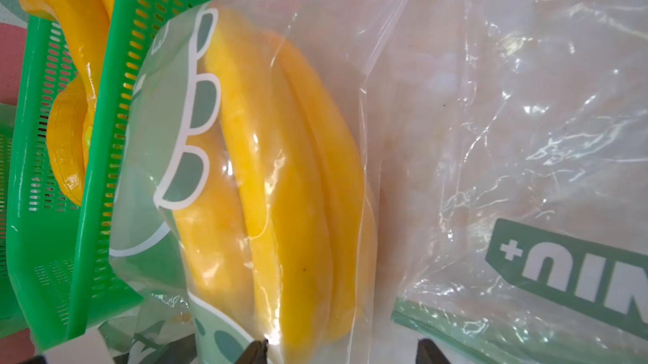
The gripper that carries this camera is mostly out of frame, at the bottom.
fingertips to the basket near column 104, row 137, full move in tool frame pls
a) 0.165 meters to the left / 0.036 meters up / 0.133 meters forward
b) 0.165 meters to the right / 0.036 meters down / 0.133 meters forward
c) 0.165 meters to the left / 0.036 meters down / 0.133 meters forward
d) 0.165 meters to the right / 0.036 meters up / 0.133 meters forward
a
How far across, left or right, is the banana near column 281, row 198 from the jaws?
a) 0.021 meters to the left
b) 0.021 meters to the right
a
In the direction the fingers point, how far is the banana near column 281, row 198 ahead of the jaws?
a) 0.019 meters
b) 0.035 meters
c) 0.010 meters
b
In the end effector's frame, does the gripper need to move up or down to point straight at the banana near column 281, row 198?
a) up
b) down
a
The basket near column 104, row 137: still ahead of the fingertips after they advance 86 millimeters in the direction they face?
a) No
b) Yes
b
